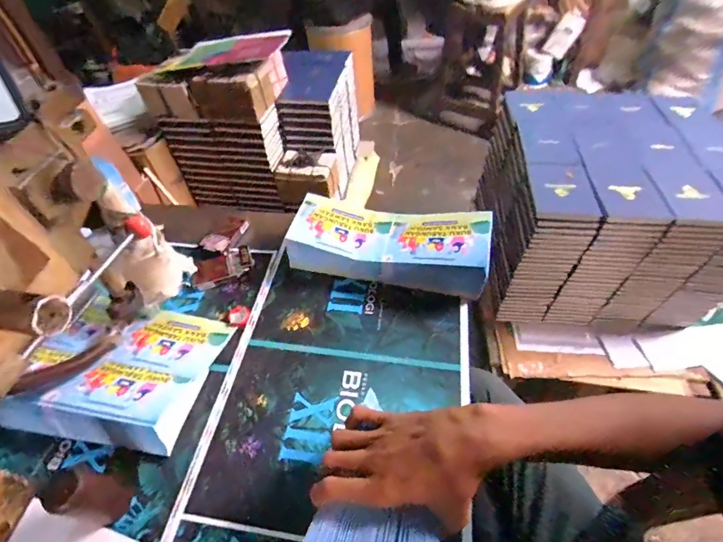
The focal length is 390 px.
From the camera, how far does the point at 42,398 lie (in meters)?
0.460

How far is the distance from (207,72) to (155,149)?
37.4 centimetres

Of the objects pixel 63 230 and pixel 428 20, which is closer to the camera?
pixel 63 230

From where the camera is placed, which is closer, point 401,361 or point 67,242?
point 67,242

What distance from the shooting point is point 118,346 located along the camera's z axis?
53.7 centimetres

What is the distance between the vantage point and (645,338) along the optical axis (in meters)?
1.281

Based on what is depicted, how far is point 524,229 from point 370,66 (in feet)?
5.678

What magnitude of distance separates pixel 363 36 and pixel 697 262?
184.7cm

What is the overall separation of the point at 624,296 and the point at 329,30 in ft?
6.359

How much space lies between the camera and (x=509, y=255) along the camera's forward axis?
3.709 feet

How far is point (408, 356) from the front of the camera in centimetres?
54.2

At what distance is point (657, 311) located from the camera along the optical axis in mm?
1227

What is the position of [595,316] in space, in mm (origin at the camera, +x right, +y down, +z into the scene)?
(771, 151, 1273)

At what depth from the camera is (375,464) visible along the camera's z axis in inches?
13.21

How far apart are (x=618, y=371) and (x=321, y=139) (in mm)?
1337

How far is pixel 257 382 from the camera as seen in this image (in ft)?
1.714

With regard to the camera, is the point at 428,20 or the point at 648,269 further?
the point at 428,20

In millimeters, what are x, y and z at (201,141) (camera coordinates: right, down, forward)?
(-632, -511, 1520)

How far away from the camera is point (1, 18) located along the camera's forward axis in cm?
36.0

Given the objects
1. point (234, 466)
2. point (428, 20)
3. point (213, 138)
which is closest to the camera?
point (234, 466)

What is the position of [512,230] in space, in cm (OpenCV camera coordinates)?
(41.7, -11.2, 106.7)

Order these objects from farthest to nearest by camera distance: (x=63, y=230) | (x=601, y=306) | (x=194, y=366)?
(x=601, y=306), (x=194, y=366), (x=63, y=230)

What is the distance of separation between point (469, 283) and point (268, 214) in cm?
126.6
